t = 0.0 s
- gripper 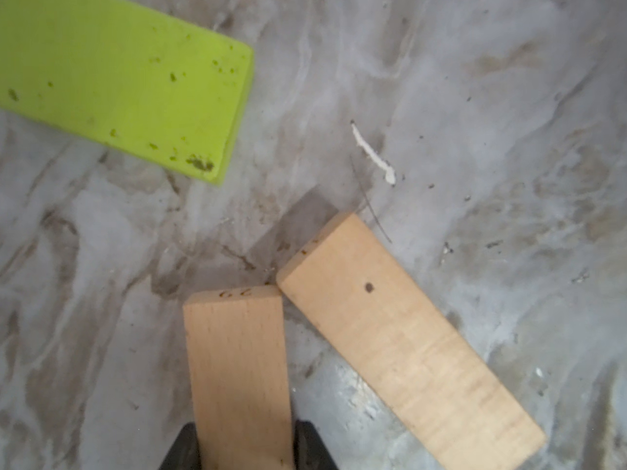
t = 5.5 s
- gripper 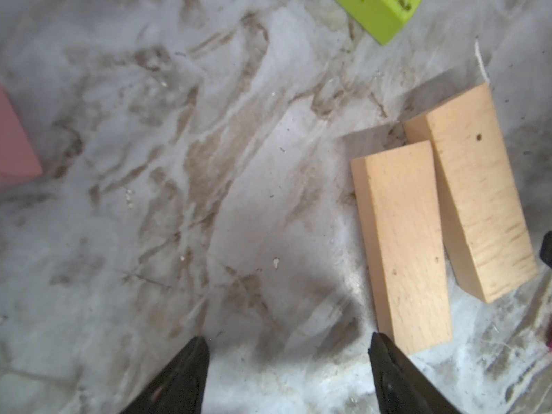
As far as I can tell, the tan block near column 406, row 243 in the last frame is 8.3 cm from the camera.
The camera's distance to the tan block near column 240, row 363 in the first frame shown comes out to 7.9 cm.
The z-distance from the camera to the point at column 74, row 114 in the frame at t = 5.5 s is 8.6 cm.
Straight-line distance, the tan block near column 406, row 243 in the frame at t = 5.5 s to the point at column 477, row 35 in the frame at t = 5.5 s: 8.2 cm.
